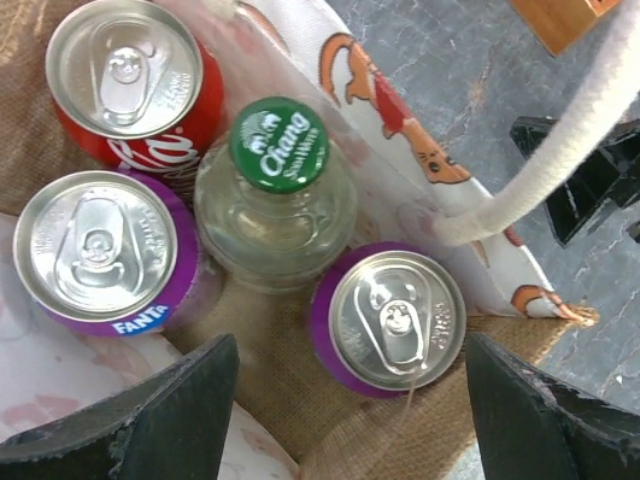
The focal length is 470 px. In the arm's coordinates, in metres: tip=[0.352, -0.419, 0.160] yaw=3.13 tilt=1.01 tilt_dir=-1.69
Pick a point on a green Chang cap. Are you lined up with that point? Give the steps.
Green Chang cap: at (279, 141)
Going straight down, the gripper lands at: (337, 343)
Error right in the picture ≈ -0.023 m
Error up in the picture ≈ 0.053 m
Picture right, in the arm's axes = (cos(yaw), sin(yaw)) = (cos(3.13), sin(3.13)) = (-1.000, 0.012)
Picture up, in the arm's axes = (-sin(yaw), cos(yaw)) = (-0.012, -1.000)
Move = error right * picture right + error up * picture up = -0.023 * (-1.000, 0.012) + 0.053 * (-0.012, -1.000) = (0.022, -0.053) m
Goal = tip + move = (0.352, -0.419) + (0.022, -0.053) = (0.374, -0.472) m
Distance to move = sqrt(0.022^2 + (-0.053)^2) = 0.057 m
Lined up (within 0.02 m)? 0.057 >= 0.02, so no
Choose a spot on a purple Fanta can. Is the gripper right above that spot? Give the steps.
Purple Fanta can: at (99, 251)
Going straight down, the gripper lands at: (337, 343)
Error right in the picture ≈ -0.084 m
Error up in the picture ≈ 0.033 m
Picture right, in the arm's axes = (cos(yaw), sin(yaw)) = (cos(3.13), sin(3.13)) = (-1.000, 0.012)
Picture up, in the arm's axes = (-sin(yaw), cos(yaw)) = (-0.012, -1.000)
Move = error right * picture right + error up * picture up = -0.084 * (-1.000, 0.012) + 0.033 * (-0.012, -1.000) = (0.084, -0.034) m
Goal = tip + move = (0.352, -0.419) + (0.084, -0.034) = (0.436, -0.453) m
Distance to move = sqrt(0.084^2 + (-0.034)^2) = 0.091 m
Lined up (within 0.02 m)? 0.091 >= 0.02, so no
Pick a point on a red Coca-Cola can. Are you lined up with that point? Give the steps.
Red Coca-Cola can: at (121, 80)
Going straight down, the gripper lands at: (337, 343)
Error right in the picture ≈ -0.080 m
Error up in the picture ≈ 0.095 m
Picture right, in the arm's axes = (cos(yaw), sin(yaw)) = (cos(3.13), sin(3.13)) = (-1.000, 0.012)
Picture up, in the arm's axes = (-sin(yaw), cos(yaw)) = (-0.012, -1.000)
Move = error right * picture right + error up * picture up = -0.080 * (-1.000, 0.012) + 0.095 * (-0.012, -1.000) = (0.079, -0.096) m
Goal = tip + move = (0.352, -0.419) + (0.079, -0.096) = (0.431, -0.515) m
Distance to move = sqrt(0.079^2 + (-0.096)^2) = 0.124 m
Lined up (within 0.02 m)? 0.124 >= 0.02, so no
